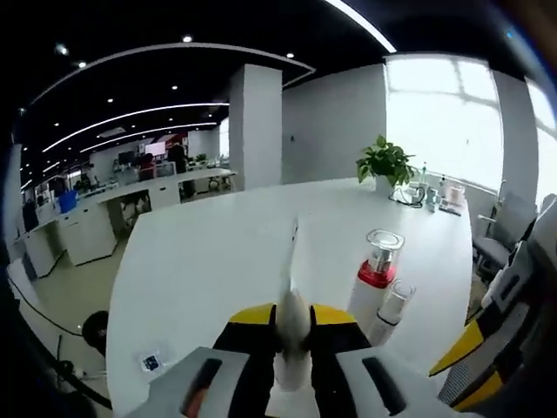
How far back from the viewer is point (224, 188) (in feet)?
13.360

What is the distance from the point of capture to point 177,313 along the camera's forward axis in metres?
0.253

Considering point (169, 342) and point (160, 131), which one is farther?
point (160, 131)

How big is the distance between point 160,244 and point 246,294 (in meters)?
0.372

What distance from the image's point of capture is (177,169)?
326.8 centimetres

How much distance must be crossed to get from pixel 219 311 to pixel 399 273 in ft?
1.254

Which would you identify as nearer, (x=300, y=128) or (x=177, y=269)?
(x=177, y=269)

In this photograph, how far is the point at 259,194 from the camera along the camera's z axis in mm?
1036

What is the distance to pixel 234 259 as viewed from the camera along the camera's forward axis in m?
0.428

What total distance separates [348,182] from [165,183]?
6.695ft

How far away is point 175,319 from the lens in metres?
0.239

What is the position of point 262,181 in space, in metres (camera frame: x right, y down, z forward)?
(-0.397, -0.613, 2.862)

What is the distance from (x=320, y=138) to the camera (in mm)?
2886

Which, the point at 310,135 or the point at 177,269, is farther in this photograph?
the point at 310,135

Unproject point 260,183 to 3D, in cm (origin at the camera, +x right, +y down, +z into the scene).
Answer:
(-42.3, -58.3, 285.4)

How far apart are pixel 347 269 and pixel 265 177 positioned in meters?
2.651

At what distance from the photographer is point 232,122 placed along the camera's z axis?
104.32 inches

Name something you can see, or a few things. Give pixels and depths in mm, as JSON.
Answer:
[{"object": "small bottle", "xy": [396, 306], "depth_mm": 149}, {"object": "desk", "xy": [200, 261], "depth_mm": 410}, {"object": "red bottle", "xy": [376, 266], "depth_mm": 168}]
